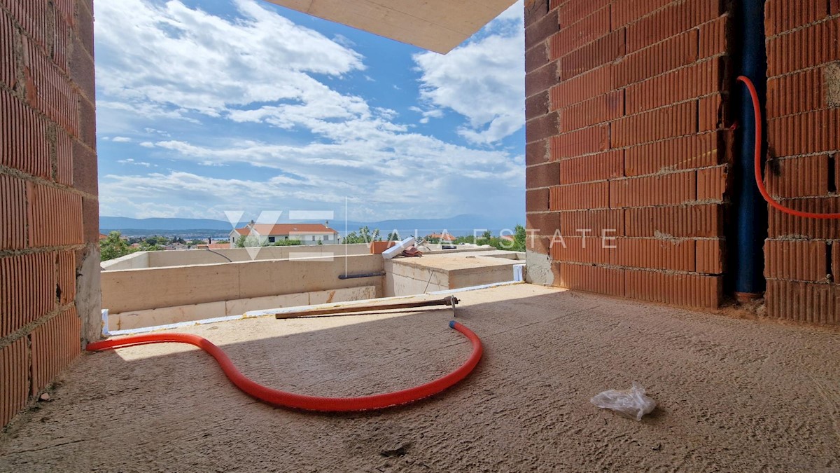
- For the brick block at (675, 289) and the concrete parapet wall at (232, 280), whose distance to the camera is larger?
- The concrete parapet wall
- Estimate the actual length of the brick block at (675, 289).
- ~0.50 m
